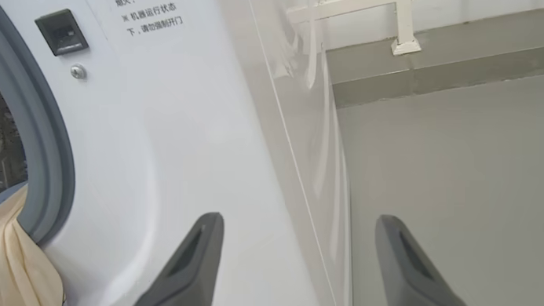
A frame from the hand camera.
In this picture, how far from the camera is the gasket at (x=49, y=147)? A rough figure will do. Answer: approximately 0.26 meters
what is distance of the spot at pixel (x=316, y=196) to the camera
A rough figure will do. Answer: approximately 0.34 meters
Let me know the depth of the spot at pixel (x=319, y=187). A rough figure will do. Answer: approximately 0.37 meters
